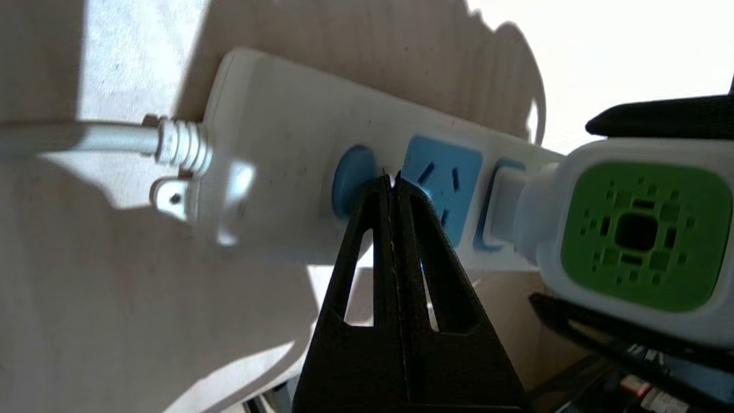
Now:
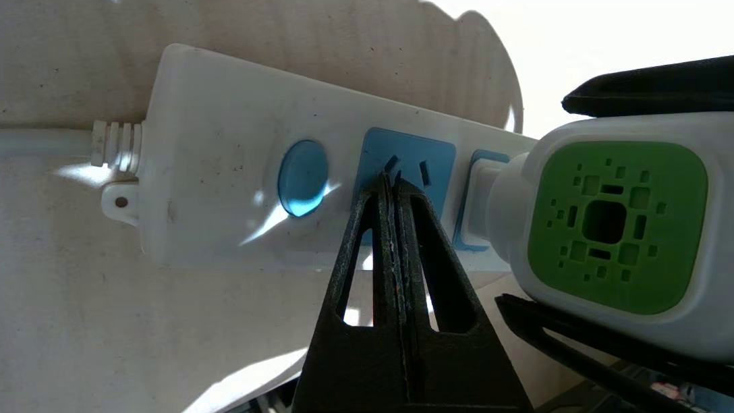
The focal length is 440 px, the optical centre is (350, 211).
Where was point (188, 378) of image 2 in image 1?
[224, 366]
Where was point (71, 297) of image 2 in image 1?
[122, 288]
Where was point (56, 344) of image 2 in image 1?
[106, 333]
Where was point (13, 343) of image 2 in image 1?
[67, 333]
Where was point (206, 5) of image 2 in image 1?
[255, 3]
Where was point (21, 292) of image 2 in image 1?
[76, 283]
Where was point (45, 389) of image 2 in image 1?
[94, 377]
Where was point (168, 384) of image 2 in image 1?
[206, 371]
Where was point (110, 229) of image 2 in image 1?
[160, 222]
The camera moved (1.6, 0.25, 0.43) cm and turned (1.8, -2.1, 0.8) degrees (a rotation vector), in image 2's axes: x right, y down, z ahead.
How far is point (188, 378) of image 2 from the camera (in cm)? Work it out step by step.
In image 1: (224, 366)
Lens distortion: small
With the camera's turn undone = (224, 366) rotated by (-1.8, 2.1, -0.8) degrees = (242, 382)
Disparity in x = 242 - 188 = 54 px
Pixels from centre = 242 - 350 = -108 px
Depth = (focal length * move right - pixels from centre * move ahead) / disparity = (440 * 1.6 - (-108) * 0.43) / 54 = (704 - (-46.44)) / 54 = 750.44 / 54 = 13.9 cm
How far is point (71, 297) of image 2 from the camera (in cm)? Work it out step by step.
In image 1: (122, 288)
Lens distortion: small
With the camera's turn undone = (122, 288) rotated by (-1.8, 2.1, -0.8) degrees = (142, 304)
Disparity in x = 142 - 71 = 71 px
Pixels from centre = 142 - 350 = -208 px
Depth = (focal length * move right - pixels from centre * move ahead) / disparity = (440 * 1.6 - (-208) * 0.43) / 71 = (704 - (-89.44)) / 71 = 793.44 / 71 = 11.2 cm
